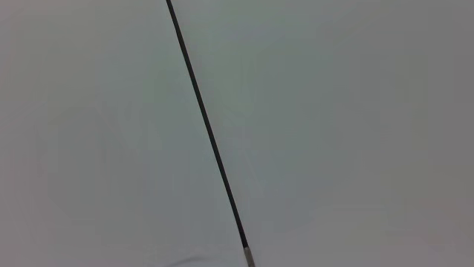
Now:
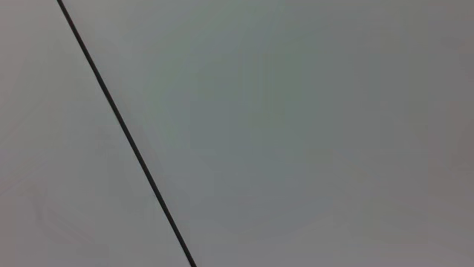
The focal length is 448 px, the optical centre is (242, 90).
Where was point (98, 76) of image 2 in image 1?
[177, 29]
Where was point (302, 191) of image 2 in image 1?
[364, 181]
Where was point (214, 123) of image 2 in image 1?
[284, 95]
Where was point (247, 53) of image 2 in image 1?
[331, 29]
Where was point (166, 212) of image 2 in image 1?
[223, 174]
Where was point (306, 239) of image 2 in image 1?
[360, 230]
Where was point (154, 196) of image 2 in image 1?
[214, 157]
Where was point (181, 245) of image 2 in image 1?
[233, 209]
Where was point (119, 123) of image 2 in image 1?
[190, 79]
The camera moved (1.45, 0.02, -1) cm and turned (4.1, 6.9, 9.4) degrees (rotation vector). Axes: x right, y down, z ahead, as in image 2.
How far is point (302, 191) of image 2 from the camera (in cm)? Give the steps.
Match in image 1: (364, 181)
Lens distortion: small
Without the rotation = (364, 181) rotated by (-4.1, -6.9, -9.4) degrees = (325, 195)
Parallax in x = 325 - 302 = 23 px
Pixels from centre = 325 - 242 = 83 px
Depth = (focal length * move right - pixels from centre * move ahead) / parallax = (448 * 1.45 - 83 * (-1)) / 23 = (649.6 - (-83)) / 23 = 732.6 / 23 = 31.9 cm
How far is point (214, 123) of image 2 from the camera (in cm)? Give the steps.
Match in image 1: (284, 95)
Lens distortion: small
Without the rotation = (284, 95) rotated by (-4.1, -6.9, -9.4) degrees = (233, 124)
Parallax in x = 233 - 214 = 19 px
Pixels from centre = 233 - 242 = -9 px
Depth = (focal length * move right - pixels from centre * move ahead) / parallax = (448 * 1.45 - (-9) * (-1)) / 19 = (649.6 - 9) / 19 = 640.6 / 19 = 33.7 cm
